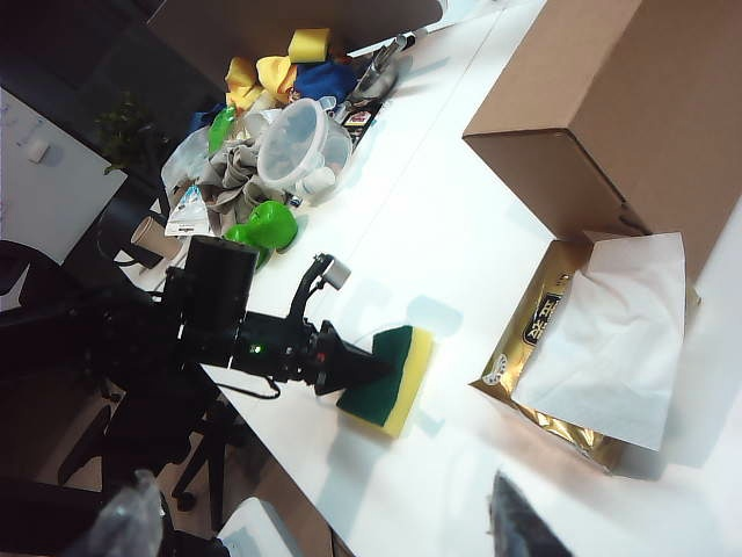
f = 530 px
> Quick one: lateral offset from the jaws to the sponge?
right by 1.6 cm
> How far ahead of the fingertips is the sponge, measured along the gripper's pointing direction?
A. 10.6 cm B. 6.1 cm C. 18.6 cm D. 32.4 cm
D
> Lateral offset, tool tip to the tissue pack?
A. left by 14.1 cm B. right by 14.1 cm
B
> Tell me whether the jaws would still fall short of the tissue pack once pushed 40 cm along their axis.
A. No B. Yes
A
